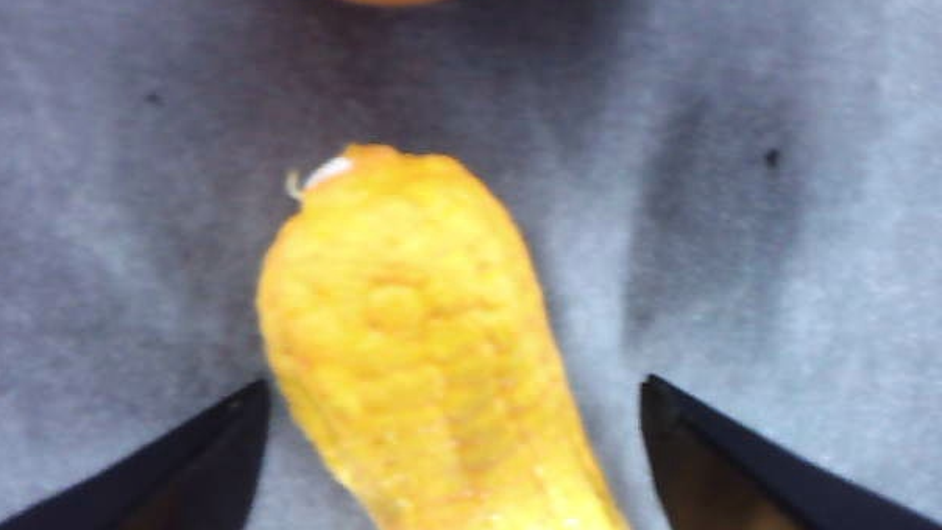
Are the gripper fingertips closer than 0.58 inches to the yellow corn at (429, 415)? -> no
